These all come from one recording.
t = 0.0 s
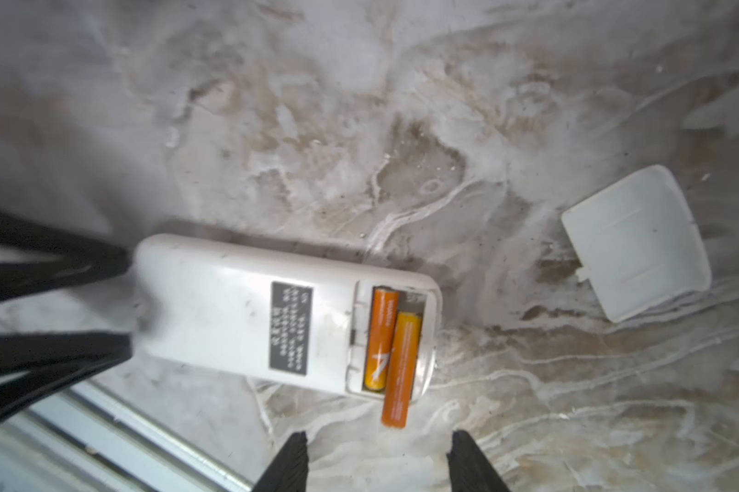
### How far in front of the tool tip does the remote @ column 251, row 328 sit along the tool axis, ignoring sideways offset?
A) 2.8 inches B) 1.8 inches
B) 1.8 inches

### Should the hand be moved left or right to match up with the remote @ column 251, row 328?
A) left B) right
A) left

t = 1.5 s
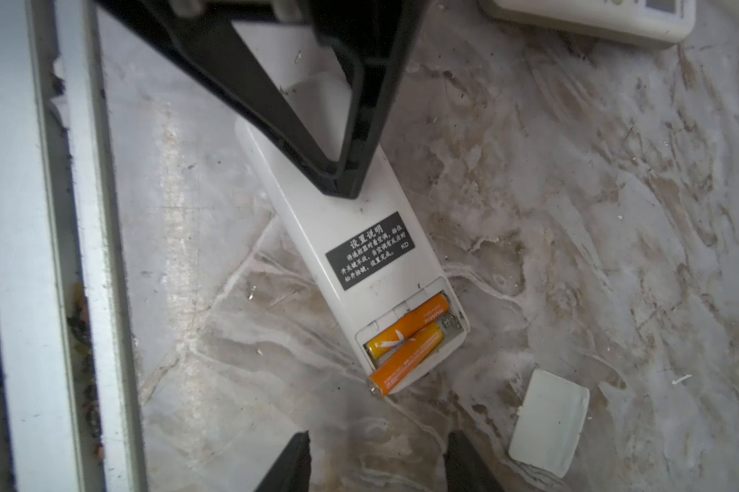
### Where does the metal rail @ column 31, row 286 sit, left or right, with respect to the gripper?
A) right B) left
B) left

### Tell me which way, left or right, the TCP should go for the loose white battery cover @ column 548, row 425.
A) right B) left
A) right

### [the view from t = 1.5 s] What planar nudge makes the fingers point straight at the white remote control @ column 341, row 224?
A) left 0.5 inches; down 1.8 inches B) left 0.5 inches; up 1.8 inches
B) left 0.5 inches; up 1.8 inches

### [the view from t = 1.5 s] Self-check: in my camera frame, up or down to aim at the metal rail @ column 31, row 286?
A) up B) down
A) up

